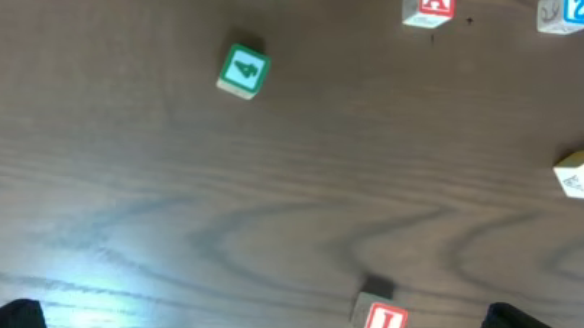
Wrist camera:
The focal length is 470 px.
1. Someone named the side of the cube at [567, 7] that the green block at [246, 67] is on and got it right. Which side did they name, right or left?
Left.
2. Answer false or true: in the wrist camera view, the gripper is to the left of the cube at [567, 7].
True.
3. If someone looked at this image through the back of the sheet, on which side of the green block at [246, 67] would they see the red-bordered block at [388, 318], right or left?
Left.
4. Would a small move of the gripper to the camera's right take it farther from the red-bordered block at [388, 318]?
No.
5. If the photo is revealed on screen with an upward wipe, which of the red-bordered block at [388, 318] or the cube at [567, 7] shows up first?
The red-bordered block.
